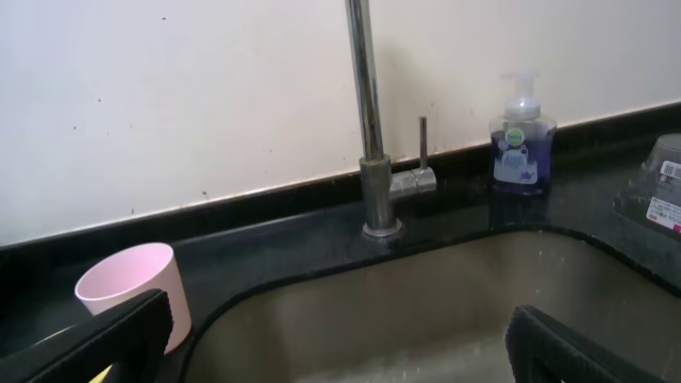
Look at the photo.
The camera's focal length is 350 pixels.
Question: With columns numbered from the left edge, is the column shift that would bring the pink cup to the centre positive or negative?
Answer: Positive

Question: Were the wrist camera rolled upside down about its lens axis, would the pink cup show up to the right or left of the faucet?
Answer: Right

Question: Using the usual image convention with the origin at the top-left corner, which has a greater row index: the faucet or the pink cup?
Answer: The pink cup

